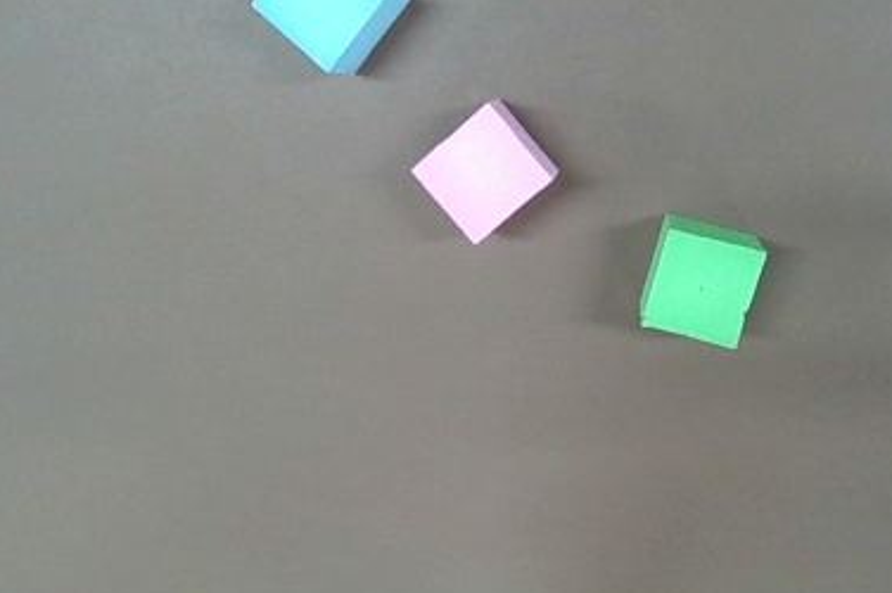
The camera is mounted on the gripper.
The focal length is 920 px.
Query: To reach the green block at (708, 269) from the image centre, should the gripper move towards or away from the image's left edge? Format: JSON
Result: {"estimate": "away from"}
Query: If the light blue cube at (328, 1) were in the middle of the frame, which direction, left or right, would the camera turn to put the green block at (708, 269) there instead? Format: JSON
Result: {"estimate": "right"}
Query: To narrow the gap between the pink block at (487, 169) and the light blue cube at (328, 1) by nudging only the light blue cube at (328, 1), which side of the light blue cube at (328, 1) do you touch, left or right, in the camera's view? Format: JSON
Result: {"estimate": "left"}
